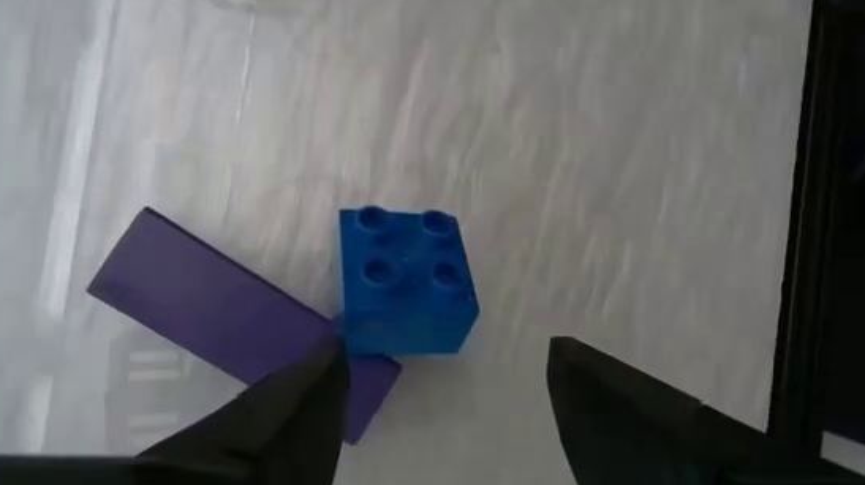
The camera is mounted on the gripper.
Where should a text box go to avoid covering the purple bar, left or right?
right
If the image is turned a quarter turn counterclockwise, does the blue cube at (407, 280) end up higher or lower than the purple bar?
higher
